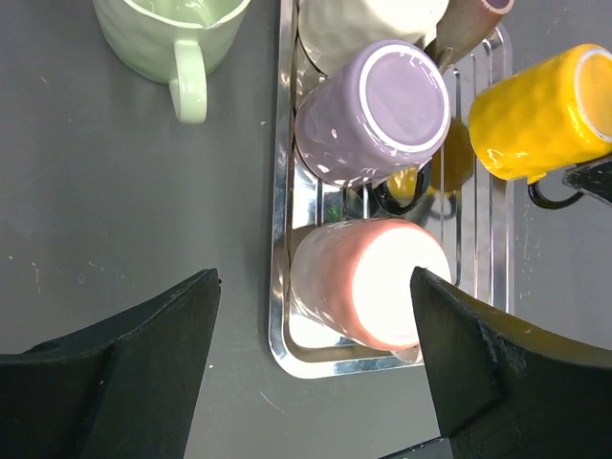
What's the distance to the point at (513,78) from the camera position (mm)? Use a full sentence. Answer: Seen from the camera, the point at (513,78) lies at a depth of 294 mm.
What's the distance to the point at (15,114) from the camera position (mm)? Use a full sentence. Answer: Seen from the camera, the point at (15,114) lies at a depth of 227 mm.
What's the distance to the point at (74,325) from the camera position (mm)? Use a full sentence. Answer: Seen from the camera, the point at (74,325) lies at a depth of 234 mm.
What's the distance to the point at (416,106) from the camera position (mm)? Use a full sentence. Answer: Seen from the camera, the point at (416,106) lies at a depth of 243 mm.
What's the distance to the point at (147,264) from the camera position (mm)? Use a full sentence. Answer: Seen from the camera, the point at (147,264) lies at a depth of 253 mm.
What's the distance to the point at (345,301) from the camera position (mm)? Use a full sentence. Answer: Seen from the camera, the point at (345,301) lies at a depth of 217 mm.
